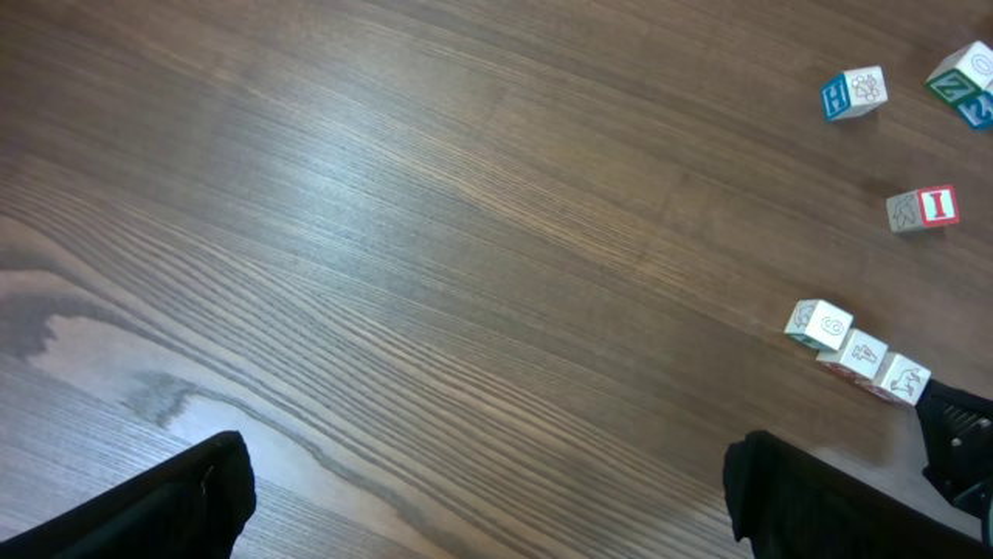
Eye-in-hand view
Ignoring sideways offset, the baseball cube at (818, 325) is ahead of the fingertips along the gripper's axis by 259 mm.
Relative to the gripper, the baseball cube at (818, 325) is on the right.
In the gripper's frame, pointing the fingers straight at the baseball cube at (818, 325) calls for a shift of 247 mm to the right and 127 mm down.
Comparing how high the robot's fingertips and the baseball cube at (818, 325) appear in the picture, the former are lower.
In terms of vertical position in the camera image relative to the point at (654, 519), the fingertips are further up.
